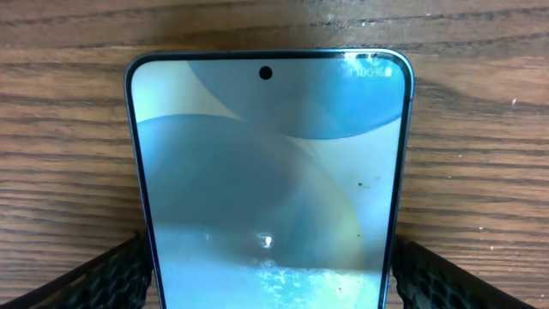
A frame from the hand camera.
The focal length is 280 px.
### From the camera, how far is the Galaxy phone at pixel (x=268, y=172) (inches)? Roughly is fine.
3 inches

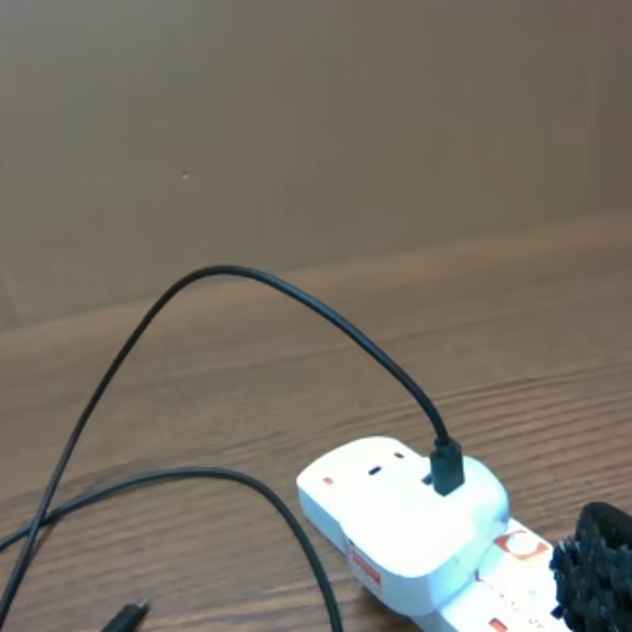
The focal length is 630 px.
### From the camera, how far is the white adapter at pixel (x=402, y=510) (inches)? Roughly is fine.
10 inches

